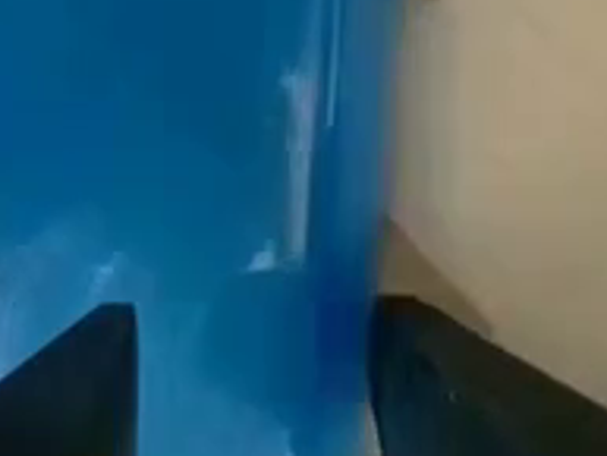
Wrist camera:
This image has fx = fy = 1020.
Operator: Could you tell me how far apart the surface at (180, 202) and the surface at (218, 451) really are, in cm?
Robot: 3.2 centimetres
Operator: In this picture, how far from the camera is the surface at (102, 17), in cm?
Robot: 13.1 centimetres
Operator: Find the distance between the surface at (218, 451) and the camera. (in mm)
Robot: 130 millimetres
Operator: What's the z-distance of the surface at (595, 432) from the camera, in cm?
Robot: 7.8 centimetres
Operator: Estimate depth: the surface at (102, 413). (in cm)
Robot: 7.9 centimetres
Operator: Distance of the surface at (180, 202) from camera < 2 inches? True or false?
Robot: false
